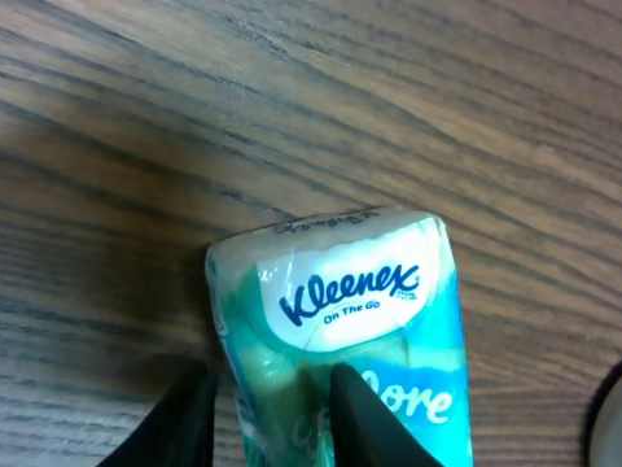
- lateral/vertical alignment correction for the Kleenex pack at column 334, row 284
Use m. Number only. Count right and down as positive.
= 0.010, -0.027
